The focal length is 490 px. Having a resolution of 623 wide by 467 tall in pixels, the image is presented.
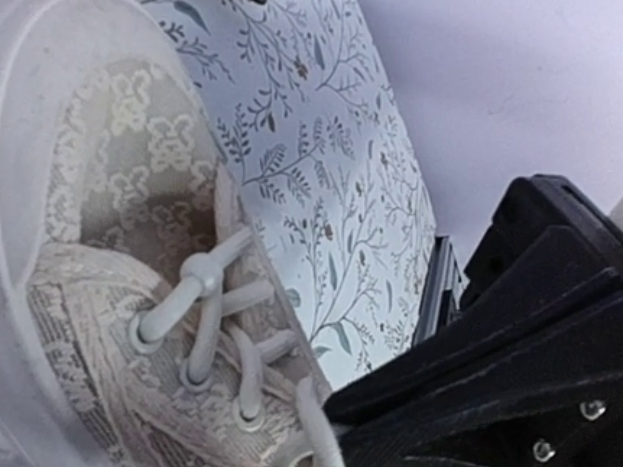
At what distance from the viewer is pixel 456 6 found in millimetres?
536

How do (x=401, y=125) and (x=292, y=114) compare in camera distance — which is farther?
(x=401, y=125)

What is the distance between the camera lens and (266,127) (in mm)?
267

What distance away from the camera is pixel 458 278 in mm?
698

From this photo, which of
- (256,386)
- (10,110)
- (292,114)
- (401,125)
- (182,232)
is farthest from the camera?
(401,125)

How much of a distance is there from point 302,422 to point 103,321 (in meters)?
0.04

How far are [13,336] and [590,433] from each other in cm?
13.2

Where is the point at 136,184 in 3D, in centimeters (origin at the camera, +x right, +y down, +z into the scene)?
(-4.5, -1.3, 12.1)

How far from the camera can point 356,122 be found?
41.4 centimetres

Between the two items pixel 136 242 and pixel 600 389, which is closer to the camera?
pixel 600 389

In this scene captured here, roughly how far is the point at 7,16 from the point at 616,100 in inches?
25.82

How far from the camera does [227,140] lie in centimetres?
22.9

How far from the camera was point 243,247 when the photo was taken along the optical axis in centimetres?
12.5

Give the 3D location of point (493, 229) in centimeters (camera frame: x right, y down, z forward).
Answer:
(5.8, -0.2, 15.1)

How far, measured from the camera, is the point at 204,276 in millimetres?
104

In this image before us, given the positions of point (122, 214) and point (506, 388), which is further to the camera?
point (122, 214)

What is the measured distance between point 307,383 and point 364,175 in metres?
0.32

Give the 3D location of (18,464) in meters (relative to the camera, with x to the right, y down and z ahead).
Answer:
(-0.065, 0.052, 0.088)

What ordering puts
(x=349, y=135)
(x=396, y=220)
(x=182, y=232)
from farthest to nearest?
(x=396, y=220) → (x=349, y=135) → (x=182, y=232)

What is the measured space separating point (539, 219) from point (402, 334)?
0.966 ft

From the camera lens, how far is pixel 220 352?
0.11 m

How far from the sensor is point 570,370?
3.62 inches

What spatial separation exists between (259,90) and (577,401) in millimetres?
227
